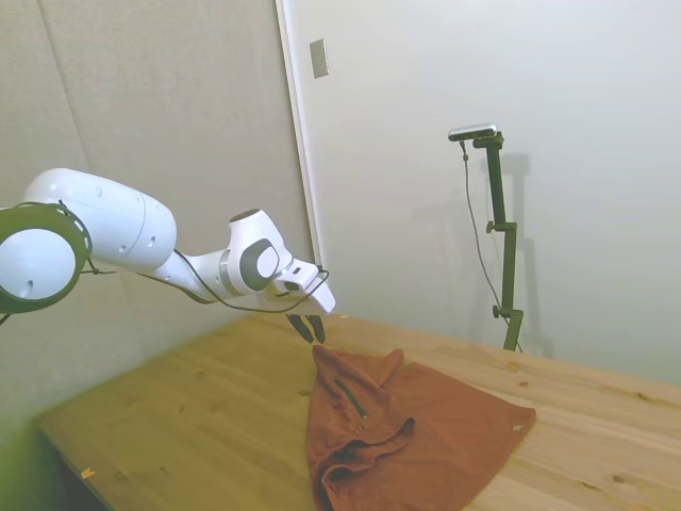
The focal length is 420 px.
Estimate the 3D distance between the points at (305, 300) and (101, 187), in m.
0.46
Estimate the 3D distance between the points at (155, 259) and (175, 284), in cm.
18.3
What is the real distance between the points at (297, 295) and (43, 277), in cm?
52.8
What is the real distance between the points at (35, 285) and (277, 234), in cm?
48.1
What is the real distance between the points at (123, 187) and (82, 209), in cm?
6.9
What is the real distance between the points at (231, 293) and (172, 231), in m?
0.21
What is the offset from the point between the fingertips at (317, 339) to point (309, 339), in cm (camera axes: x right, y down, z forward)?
-2.0, 0.0, -0.2
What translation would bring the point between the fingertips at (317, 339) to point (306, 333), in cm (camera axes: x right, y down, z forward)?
-2.4, -1.4, -0.7
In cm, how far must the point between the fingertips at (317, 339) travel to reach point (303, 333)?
3.5
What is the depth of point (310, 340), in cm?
99.2
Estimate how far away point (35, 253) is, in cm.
40.5
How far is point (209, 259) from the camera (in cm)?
79.9
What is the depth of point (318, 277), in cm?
88.2
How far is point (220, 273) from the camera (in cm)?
77.2
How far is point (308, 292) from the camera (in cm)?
85.7
